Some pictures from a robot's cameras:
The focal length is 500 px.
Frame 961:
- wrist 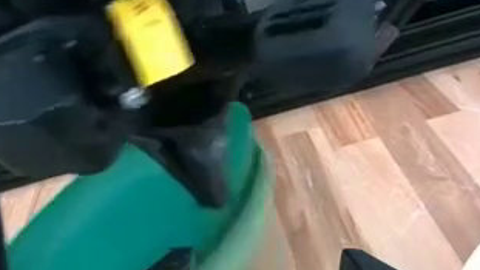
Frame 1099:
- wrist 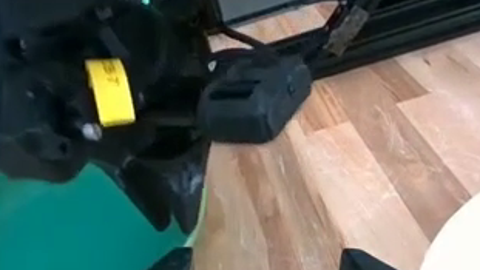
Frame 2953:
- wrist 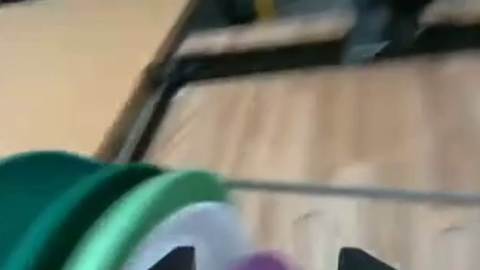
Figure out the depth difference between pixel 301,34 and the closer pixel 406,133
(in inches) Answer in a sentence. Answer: It's 8.7 inches farther away.
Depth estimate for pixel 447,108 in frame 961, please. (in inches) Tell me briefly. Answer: Depth: 18.4 inches.
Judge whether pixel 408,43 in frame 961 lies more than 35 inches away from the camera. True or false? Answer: false
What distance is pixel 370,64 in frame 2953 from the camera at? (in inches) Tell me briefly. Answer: Looks like 27.8 inches.
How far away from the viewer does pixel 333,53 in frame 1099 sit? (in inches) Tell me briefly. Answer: Around 20.3 inches.
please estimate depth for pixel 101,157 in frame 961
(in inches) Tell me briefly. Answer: About 6.1 inches from the camera.
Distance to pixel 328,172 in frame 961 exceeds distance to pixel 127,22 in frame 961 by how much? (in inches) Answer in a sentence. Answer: Depth difference is 11.4 inches.
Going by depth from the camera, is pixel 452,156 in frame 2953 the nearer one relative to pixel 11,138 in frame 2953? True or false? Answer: true
